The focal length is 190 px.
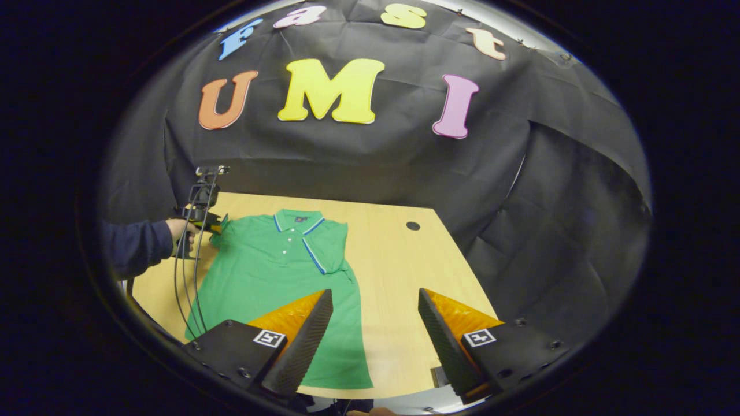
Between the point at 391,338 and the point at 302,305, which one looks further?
the point at 391,338

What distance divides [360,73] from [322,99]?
6.72 inches

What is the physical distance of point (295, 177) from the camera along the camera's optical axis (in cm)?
67.1

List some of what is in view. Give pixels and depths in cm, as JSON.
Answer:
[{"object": "worktop", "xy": [405, 271], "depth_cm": 46.5}]

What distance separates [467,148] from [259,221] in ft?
2.741

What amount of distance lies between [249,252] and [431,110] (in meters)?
0.780

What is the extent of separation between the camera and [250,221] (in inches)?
21.41

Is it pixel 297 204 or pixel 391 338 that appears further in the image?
pixel 297 204

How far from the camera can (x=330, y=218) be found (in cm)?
64.0

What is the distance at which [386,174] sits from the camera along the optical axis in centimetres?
69.3

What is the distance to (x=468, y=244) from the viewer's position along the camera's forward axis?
0.954 m

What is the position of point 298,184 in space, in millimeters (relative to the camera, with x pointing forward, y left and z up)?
(694, 297, 129)

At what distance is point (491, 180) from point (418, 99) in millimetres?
505

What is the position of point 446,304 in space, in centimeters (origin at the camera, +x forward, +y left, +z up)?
(11.0, -5.4, -7.5)

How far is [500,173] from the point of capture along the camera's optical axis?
0.670 metres

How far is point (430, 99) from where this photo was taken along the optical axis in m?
0.511

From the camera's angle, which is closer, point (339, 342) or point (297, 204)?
point (339, 342)

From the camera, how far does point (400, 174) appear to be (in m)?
0.697
